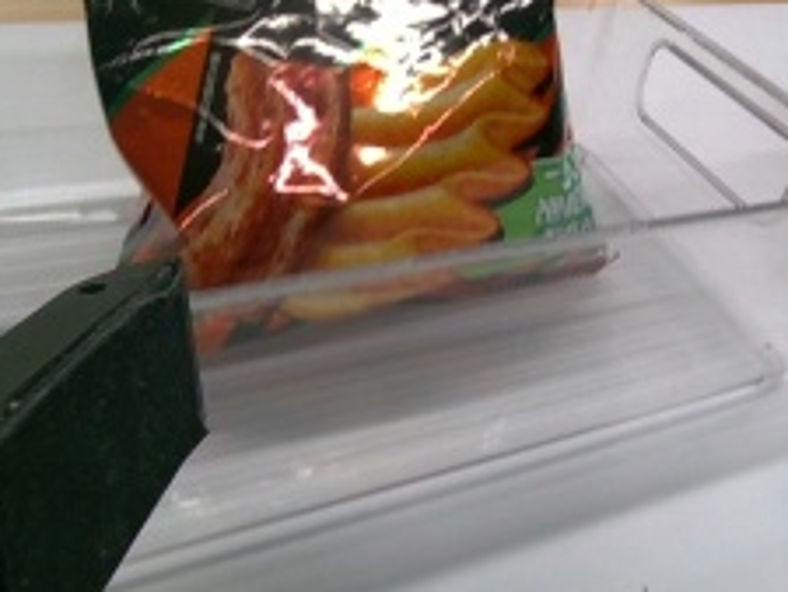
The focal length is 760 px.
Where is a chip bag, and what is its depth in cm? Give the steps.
Position in the image: (334, 78)
Opposite edges: (96, 71), (558, 54)
Span in pixels = √((558 − 96)² + (71 − 54)²) = 462 px
True span ≈ 10.7 cm
Distance = focal length × true span ÷ span in pixels = 760 × 10.7 ÷ 462 = 17.6 cm
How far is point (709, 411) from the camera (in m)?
0.24
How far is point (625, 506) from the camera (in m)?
0.21
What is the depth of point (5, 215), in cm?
27.2
